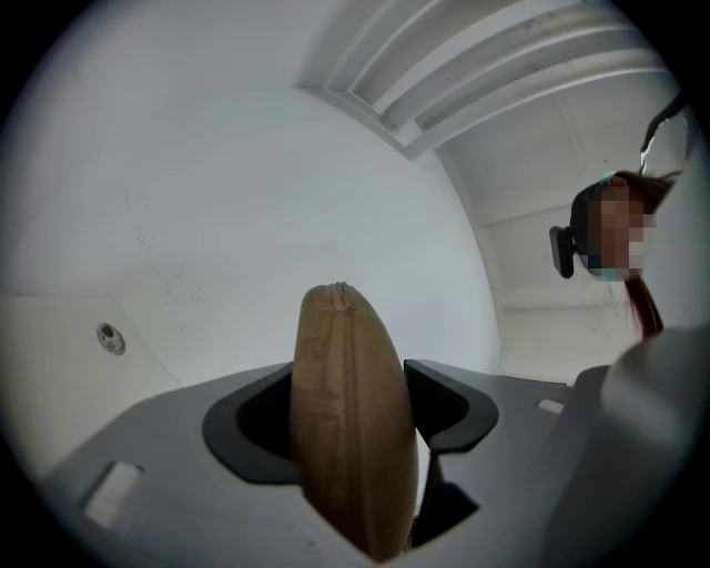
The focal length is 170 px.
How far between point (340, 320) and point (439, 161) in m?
1.52

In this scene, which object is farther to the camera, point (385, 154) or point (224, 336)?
point (385, 154)

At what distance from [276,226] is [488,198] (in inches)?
69.96

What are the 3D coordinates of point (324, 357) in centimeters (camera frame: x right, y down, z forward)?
(-1.3, 3.4, 6.9)

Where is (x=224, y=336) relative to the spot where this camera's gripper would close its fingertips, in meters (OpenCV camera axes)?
(-0.308, 0.076, 0.210)

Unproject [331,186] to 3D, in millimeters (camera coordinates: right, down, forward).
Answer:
(-79, -319, 520)

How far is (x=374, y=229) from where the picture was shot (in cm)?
59.9

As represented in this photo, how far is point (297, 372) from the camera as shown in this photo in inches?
2.64

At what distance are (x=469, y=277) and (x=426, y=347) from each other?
0.66 m

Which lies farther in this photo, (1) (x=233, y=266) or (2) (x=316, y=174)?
(2) (x=316, y=174)

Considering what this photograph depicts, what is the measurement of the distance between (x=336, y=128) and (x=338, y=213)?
1.394ft

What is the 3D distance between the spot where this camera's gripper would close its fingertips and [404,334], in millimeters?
580

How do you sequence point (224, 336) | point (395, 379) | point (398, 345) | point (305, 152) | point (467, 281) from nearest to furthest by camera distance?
point (395, 379), point (224, 336), point (305, 152), point (398, 345), point (467, 281)

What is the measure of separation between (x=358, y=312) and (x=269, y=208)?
451 mm

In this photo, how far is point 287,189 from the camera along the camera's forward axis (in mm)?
438

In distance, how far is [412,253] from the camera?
0.70 meters

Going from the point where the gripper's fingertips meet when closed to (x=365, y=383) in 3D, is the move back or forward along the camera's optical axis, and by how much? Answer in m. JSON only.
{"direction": "back", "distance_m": 0.046}

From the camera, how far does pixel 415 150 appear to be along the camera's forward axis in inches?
29.02

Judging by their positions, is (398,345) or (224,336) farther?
(398,345)

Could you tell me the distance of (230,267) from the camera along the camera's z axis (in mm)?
345

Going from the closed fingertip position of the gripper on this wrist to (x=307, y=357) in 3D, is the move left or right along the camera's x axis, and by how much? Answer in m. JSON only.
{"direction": "left", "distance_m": 0.029}

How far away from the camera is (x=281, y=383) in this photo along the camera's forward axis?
0.207 feet

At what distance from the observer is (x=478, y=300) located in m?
1.11

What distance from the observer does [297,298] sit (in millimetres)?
429

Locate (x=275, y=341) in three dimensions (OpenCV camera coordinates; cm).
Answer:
(-19.8, 15.2, 38.5)

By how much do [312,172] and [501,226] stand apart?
169.2 cm

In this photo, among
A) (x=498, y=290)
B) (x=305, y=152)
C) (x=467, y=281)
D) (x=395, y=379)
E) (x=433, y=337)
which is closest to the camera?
(x=395, y=379)
